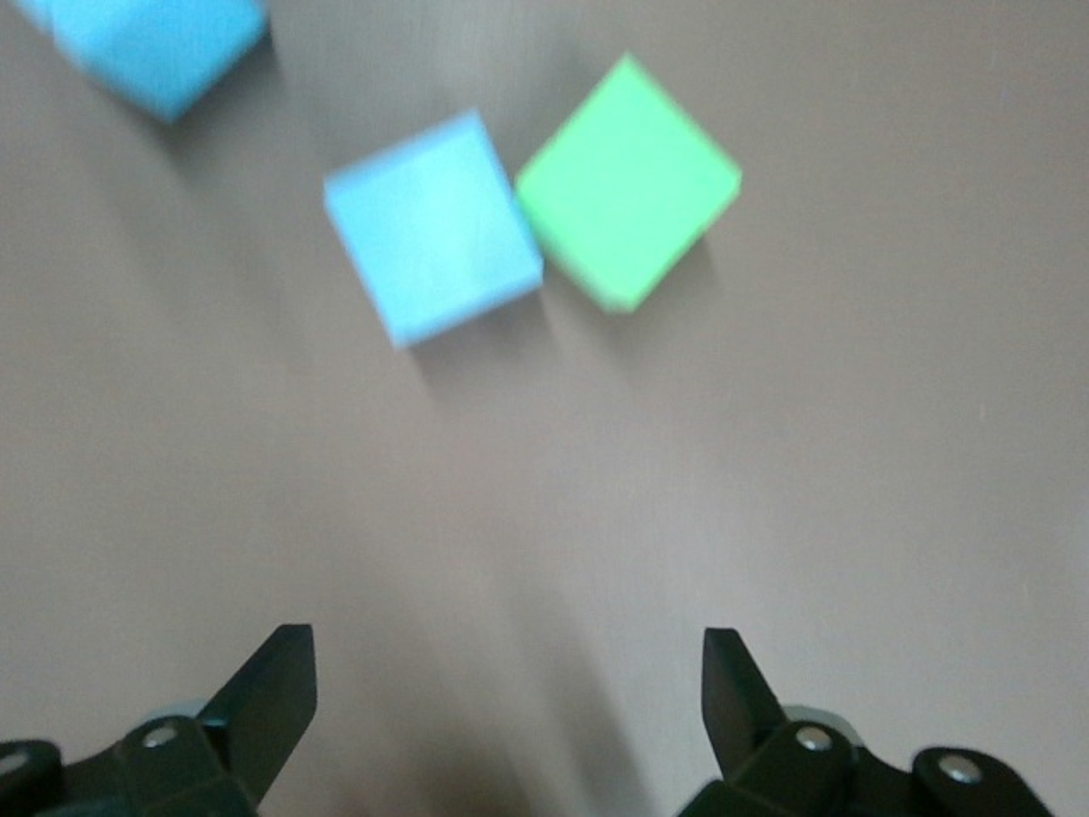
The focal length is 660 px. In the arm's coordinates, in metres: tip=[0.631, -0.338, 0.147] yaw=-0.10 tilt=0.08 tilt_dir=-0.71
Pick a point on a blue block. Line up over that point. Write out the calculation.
Blue block: pixel (429, 222)
Going straight down, the gripper lands at: (506, 503)
Offset right in the picture ≈ -0.025 m
Offset up in the picture ≈ 0.121 m
Picture right, in the arm's axes = (cos(yaw), sin(yaw)) = (cos(-0.10), sin(-0.10)) = (0.995, -0.100)
Picture up, in the arm's axes = (-sin(yaw), cos(yaw)) = (0.100, 0.995)
Move = offset right * picture right + offset up * picture up = -0.025 * (0.995, -0.100) + 0.121 * (0.100, 0.995) = (-0.013, 0.123) m
Target = tip + move = (0.631, -0.338) + (-0.013, 0.123) = (0.618, -0.215) m
Distance to move = sqrt((-0.013)^2 + 0.123^2) = 0.124 m
Lined up already (within 0.02 m)? 0.124 >= 0.02, so no
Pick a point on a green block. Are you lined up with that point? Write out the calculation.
Green block: pixel (625, 188)
Going straight down, the gripper lands at: (506, 503)
Offset right in the picture ≈ 0.045 m
Offset up in the picture ≈ 0.132 m
Picture right, in the arm's axes = (cos(yaw), sin(yaw)) = (cos(-0.10), sin(-0.10)) = (0.995, -0.100)
Picture up, in the arm's axes = (-sin(yaw), cos(yaw)) = (0.100, 0.995)
Move = offset right * picture right + offset up * picture up = 0.045 * (0.995, -0.100) + 0.132 * (0.100, 0.995) = (0.058, 0.127) m
Target = tip + move = (0.631, -0.338) + (0.058, 0.127) = (0.689, -0.211) m
Distance to move = sqrt(0.058^2 + 0.127^2) = 0.140 m
Lined up (within 0.02 m)? 0.140 >= 0.02, so no
